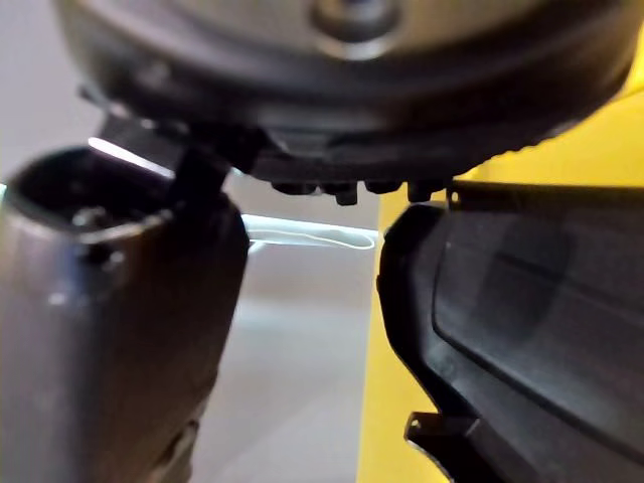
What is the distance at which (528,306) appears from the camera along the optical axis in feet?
0.22

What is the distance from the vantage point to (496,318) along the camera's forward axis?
2.86 inches

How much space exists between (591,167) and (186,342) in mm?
167

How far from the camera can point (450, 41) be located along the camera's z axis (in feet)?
0.14

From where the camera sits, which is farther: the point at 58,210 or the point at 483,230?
the point at 483,230

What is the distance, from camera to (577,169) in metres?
0.14

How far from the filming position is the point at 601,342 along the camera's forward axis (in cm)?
5.6

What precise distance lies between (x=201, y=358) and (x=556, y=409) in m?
0.07

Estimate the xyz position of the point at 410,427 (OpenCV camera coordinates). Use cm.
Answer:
(2.5, 5.6, 9.5)

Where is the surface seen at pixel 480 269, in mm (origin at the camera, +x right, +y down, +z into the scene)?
(39, 6, 78)

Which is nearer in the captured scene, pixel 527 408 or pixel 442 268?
pixel 527 408

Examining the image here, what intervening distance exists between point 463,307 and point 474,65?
5.7 cm

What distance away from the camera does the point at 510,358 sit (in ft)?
0.23

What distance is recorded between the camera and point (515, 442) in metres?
0.07

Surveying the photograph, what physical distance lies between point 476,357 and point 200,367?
2.57 inches

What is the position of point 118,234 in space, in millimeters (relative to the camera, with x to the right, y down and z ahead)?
(-30, -2, 43)

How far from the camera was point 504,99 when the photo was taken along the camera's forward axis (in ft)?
0.17

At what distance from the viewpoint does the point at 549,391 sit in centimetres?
6.2

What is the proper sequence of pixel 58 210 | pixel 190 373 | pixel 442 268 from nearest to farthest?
pixel 58 210 → pixel 190 373 → pixel 442 268

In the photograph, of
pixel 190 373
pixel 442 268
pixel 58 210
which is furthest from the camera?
pixel 442 268

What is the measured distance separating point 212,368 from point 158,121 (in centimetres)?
5.5
